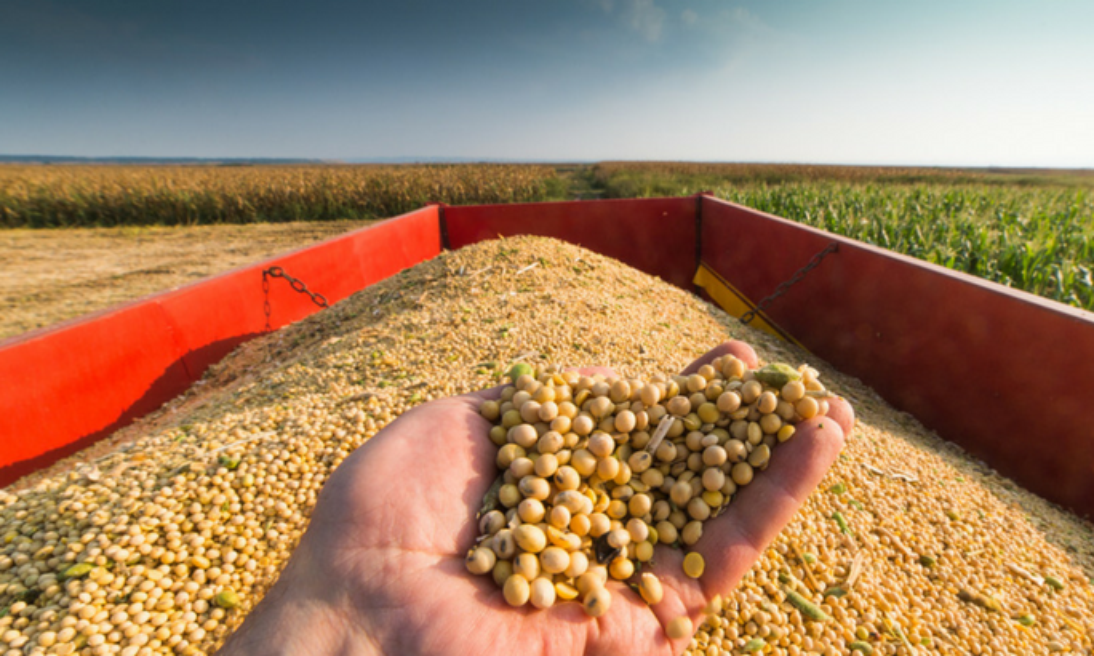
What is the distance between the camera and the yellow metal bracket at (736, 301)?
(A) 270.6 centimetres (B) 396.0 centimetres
A
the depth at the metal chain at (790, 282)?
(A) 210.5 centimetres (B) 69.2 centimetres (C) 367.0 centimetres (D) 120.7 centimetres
A
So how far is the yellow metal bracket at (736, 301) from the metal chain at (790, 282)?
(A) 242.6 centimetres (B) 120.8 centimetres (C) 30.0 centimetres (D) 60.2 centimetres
D
